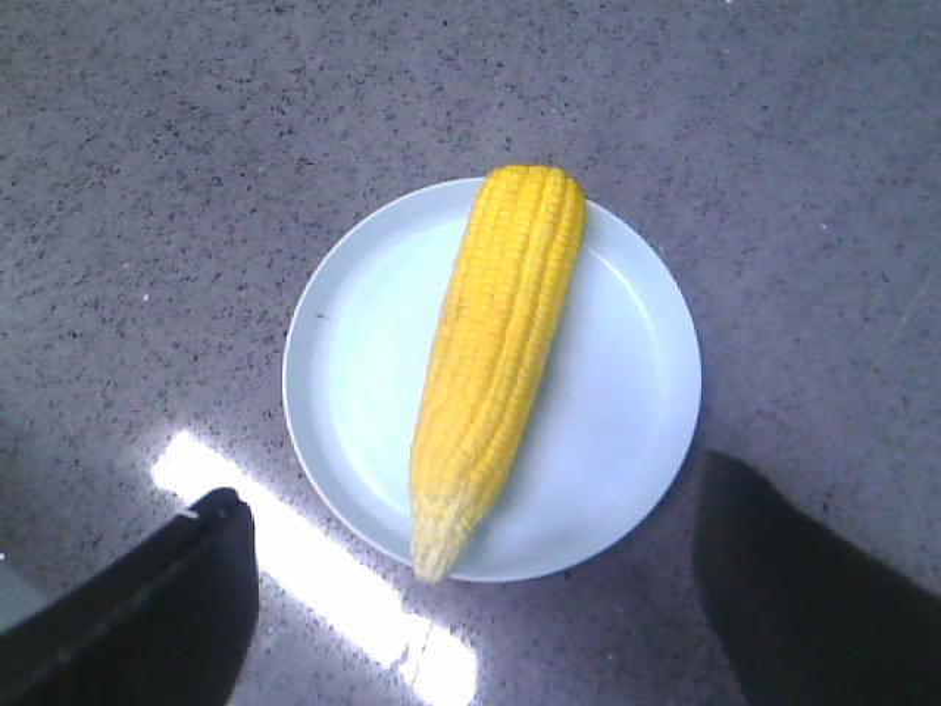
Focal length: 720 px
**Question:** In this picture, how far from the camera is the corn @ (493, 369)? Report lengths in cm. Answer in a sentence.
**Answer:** Looking through the camera, the corn @ (493, 369) is about 29.1 centimeters away.

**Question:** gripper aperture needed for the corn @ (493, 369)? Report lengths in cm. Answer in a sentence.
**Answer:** The width across the corn @ (493, 369) works out to 4.7 centimeters.

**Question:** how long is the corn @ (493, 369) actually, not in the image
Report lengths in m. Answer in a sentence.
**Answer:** Along its longest axis, the corn @ (493, 369) measures 0.179 meters.

